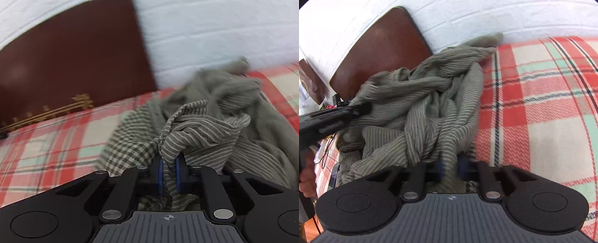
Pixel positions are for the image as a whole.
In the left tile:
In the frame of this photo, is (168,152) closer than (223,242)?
No

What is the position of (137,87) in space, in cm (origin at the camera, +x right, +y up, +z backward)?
(-2.7, 7.3, -40.2)

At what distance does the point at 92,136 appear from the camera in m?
0.345

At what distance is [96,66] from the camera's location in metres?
0.371

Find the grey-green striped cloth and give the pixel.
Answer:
(200,129)

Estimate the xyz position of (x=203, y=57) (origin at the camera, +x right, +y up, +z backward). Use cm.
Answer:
(11.1, 13.3, -36.8)

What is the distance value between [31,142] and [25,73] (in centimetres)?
16.3

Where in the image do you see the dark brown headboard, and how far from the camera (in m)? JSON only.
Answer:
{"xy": [63, 63], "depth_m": 0.363}

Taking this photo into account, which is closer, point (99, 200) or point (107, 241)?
point (107, 241)

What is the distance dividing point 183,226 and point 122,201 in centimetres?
2.5

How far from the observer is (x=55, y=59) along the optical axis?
35.6cm

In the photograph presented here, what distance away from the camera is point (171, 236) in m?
0.049

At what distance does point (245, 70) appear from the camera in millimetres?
347

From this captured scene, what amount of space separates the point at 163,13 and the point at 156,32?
0.135ft

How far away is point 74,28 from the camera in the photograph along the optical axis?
1.049 feet

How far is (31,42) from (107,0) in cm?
19.0

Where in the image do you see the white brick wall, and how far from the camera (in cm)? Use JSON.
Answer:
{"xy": [210, 4], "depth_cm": 30.2}

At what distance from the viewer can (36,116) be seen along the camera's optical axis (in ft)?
1.449

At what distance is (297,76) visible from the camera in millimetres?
299

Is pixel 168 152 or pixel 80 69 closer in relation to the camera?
pixel 168 152
